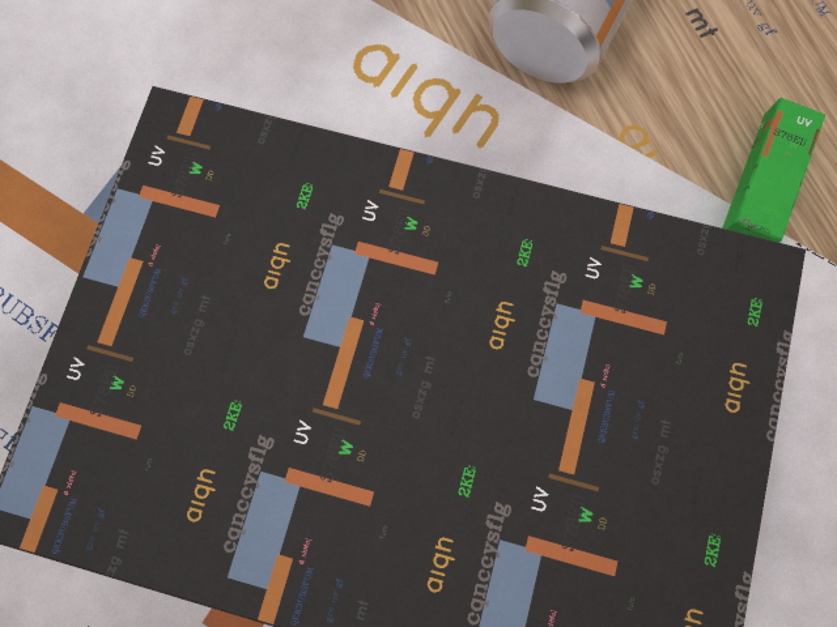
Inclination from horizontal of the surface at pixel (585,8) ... 28°
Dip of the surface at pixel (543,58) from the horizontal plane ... 90°
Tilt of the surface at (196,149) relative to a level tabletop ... 0°
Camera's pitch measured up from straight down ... 12°
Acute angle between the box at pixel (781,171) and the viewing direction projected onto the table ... 26°
